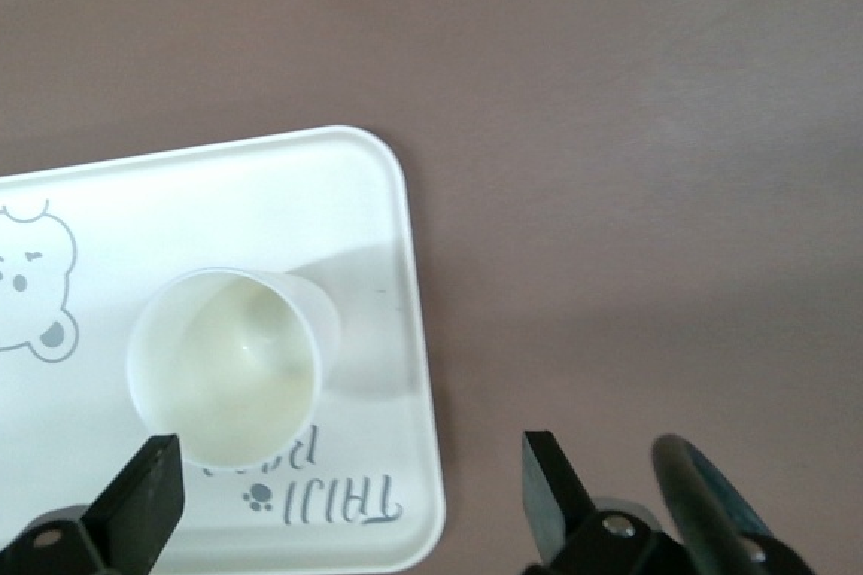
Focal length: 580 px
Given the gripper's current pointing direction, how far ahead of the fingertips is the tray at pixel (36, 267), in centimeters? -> 16.1 cm
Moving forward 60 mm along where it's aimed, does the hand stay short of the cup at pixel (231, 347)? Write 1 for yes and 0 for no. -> 1
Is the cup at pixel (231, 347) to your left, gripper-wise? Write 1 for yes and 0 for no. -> 1
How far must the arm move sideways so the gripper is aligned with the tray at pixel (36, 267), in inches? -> 7.3 in left
